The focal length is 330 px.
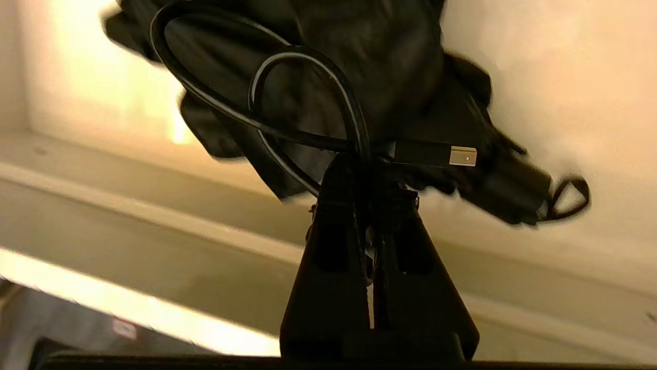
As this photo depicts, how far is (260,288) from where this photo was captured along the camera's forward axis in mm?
181

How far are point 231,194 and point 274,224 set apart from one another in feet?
0.167

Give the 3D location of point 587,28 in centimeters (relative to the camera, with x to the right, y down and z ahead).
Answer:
(14.9, -9.0, 19.1)

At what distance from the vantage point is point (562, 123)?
8.19 inches

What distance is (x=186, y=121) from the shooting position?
0.210 metres

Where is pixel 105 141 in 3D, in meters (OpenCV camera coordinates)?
(-0.185, -0.036, 0.275)

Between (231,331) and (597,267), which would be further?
(597,267)

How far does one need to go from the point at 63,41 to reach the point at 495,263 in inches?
14.29

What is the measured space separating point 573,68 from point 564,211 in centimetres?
9.1

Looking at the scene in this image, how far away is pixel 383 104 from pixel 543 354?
154mm

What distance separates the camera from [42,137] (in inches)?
11.21

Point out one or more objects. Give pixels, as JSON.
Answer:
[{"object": "umbrella", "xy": [369, 65]}, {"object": "plug", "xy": [437, 153]}]

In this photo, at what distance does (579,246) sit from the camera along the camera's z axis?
227mm

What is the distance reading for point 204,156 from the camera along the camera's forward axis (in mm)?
262

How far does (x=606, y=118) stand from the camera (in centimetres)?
20.3

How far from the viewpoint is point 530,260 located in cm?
23.6
